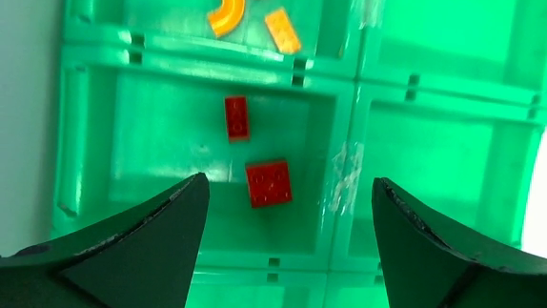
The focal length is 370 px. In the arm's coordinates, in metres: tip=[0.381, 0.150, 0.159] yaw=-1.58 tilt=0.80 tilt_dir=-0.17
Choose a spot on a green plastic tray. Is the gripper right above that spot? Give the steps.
Green plastic tray: at (323, 80)
Where the gripper would land: (266, 144)
Offset right in the picture ≈ 0.029 m
Offset up in the picture ≈ 0.045 m
Picture right, in the arm's axes = (cos(yaw), sin(yaw)) = (cos(-1.58), sin(-1.58)) = (-0.009, -1.000)
Picture up, in the arm's axes = (-sin(yaw), cos(yaw)) = (1.000, -0.009)
Move = offset right · picture right + offset up · picture up = 0.029 · (-0.009, -1.000) + 0.045 · (1.000, -0.009) = (0.045, -0.029) m
Goal = tip + move = (0.381, 0.150) + (0.045, -0.029) = (0.426, 0.121) m
Length of the move = √(0.045² + (-0.029)²) = 0.054 m
Lined up (within 0.02 m)? 0.054 ≥ 0.02, so no
